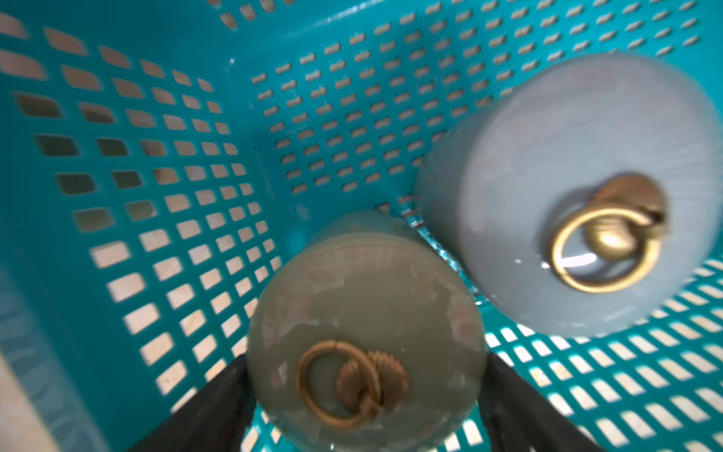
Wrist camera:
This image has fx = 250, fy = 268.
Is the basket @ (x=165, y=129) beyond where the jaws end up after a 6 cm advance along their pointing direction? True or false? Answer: False
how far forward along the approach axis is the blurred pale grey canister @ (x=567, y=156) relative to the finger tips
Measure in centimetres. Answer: Approx. 0.6 cm
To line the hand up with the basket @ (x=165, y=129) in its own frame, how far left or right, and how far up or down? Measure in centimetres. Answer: 8.3 cm left, 7.3 cm up
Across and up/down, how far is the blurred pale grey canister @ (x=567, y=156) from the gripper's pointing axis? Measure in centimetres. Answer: 5.4 cm right, 7.2 cm up
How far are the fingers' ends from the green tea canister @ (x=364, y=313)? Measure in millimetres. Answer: Approx. 33 mm
